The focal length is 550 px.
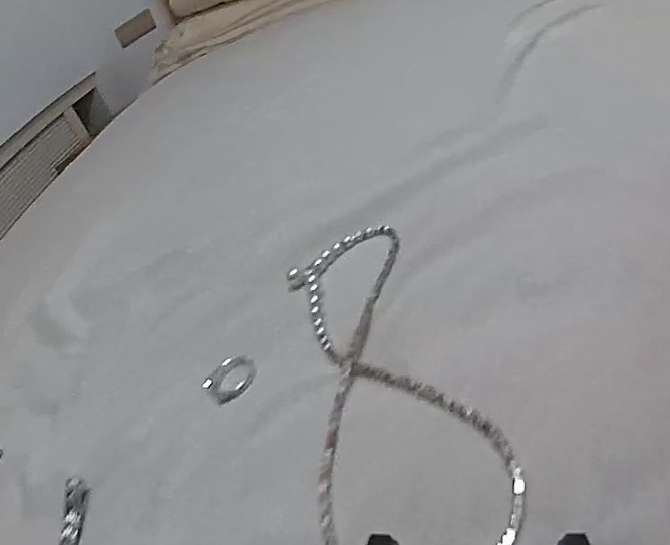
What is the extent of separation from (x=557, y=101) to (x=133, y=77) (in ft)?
6.410

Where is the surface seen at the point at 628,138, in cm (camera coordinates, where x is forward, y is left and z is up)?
(21.6, -12.4, 6.6)

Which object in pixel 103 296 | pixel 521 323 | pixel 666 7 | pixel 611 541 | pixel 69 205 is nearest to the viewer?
pixel 611 541

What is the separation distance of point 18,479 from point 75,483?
0.061 meters

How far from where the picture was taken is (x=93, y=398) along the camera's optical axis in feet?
0.791

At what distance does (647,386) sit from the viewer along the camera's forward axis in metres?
0.120

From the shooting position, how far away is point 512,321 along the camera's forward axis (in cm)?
15.8

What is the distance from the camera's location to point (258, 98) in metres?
0.552

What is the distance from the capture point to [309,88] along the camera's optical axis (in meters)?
0.494

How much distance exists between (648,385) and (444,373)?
0.058 m

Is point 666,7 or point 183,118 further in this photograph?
point 183,118

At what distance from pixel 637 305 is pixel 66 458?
9.21 inches

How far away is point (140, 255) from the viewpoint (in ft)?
1.142

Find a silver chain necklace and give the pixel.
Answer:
(351, 370)

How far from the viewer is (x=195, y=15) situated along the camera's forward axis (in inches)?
50.50

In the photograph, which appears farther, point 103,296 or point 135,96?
point 135,96

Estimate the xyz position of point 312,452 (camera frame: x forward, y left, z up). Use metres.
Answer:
(0.153, 0.007, -0.051)

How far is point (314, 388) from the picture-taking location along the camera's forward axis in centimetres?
17.3
